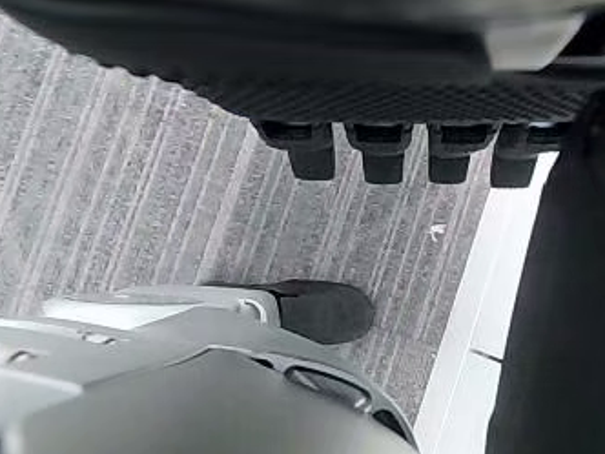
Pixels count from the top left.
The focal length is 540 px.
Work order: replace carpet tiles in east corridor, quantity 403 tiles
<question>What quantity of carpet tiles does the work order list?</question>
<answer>403 tiles</answer>
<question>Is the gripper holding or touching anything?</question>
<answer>No, it doesn't appear to be holding or touching any object.</answer>
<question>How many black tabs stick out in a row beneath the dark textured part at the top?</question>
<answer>There are four black tabs.</answer>
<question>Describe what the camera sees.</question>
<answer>The camera looks down at a grey striped carpet. A pale, smooth machine-like part with a rounded dark grey end fills the lower left, and a dark textured part with black tabs hangs across the top. On the right there is a white strip beside a large black shape.</answer>
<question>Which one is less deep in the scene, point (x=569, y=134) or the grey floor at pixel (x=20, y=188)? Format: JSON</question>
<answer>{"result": "point (x=569, y=134)"}</answer>
